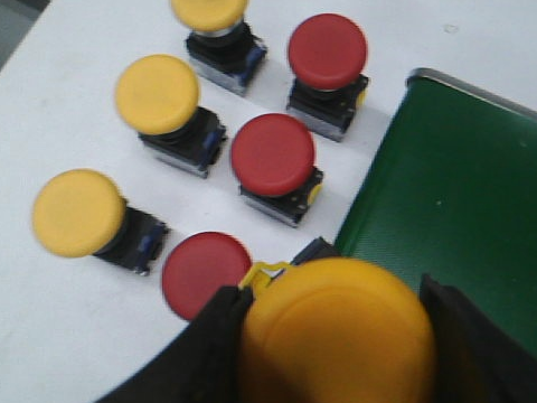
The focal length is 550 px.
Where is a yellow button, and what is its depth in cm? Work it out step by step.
Position in the image: (338, 362)
Edge pixels: (238, 366), (434, 366)
Size in pixels = 434 - 238 = 196 px
Physical size ~ 3.8 cm
Depth = focal length * physical size / size in pixels = 550 * 3.8 / 196 = 10.7 cm
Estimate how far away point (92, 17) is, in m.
0.341
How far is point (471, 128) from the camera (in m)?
0.250
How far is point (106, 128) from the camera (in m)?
0.322
